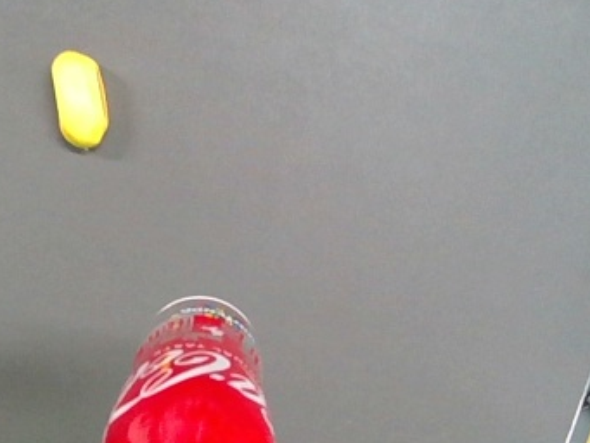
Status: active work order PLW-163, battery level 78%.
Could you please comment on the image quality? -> Slightly soft and grainy, but well lit.
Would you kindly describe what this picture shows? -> A red Coca-Cola container is partly visible at the bottom edge, with a small yellow elongated object near the upper left on a plain grey background.
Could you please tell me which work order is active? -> The active work order is PLW-163.
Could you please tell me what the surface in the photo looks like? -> A plain, flat grey surface.
How far would I have to move to get from the spot at pixel (106, 73) to the coke bottle @ (185, 421) in a straight line? [cm] Use a full sentence. -> From the spot at pixel (106, 73) to the coke bottle @ (185, 421) it is 50.8 centimetres.
